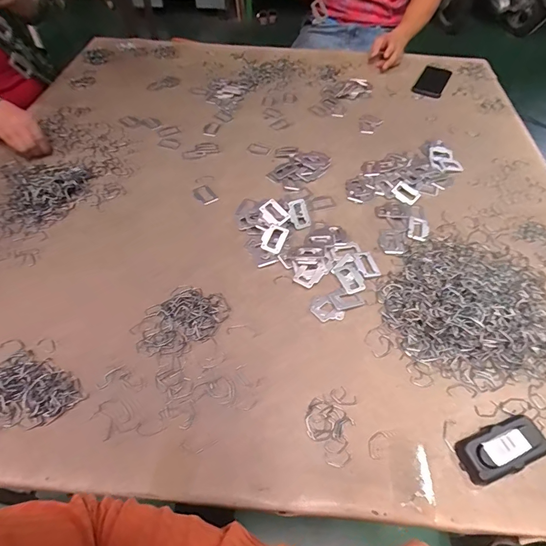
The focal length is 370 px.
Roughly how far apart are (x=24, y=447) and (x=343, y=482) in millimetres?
382

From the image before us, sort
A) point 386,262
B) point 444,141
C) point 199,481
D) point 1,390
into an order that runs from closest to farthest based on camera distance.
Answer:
point 199,481 → point 1,390 → point 386,262 → point 444,141

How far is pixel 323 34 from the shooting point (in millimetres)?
1361

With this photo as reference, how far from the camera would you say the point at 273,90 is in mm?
1030

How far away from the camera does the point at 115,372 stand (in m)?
0.500

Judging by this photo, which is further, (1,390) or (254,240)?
(254,240)

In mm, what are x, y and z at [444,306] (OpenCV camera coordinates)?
(257, 50, 556)

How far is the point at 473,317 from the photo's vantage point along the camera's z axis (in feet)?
1.779

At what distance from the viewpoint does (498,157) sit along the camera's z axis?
0.848 meters

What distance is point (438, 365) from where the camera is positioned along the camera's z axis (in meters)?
0.519

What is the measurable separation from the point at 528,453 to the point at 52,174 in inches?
34.31

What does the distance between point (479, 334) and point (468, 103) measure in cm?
76.2

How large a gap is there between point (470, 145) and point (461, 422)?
2.232 feet

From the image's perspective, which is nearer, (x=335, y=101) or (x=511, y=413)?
(x=511, y=413)

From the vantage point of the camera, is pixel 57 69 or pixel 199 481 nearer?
pixel 199 481

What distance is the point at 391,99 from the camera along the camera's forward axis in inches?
39.80

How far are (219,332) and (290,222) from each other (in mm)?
246

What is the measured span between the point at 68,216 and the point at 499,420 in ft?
2.465

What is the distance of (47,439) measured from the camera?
449 millimetres

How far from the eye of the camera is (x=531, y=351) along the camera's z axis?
1.745ft

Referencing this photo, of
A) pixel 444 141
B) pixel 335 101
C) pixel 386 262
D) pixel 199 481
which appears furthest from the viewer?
pixel 335 101

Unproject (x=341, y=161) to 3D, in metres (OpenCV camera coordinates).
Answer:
(0.150, -0.243, 0.809)

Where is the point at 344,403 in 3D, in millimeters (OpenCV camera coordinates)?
(94, 171, 485)
